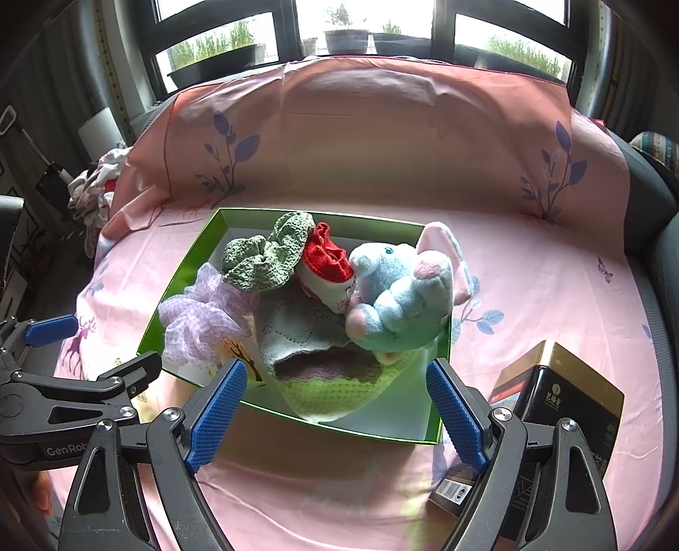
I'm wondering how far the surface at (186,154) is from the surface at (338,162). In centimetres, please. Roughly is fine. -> 30 cm
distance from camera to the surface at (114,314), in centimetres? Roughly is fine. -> 29 cm
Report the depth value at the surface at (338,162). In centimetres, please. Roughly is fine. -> 39 cm
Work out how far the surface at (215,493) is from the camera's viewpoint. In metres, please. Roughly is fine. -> 0.18 m
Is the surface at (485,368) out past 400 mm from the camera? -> no
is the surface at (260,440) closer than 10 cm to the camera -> no
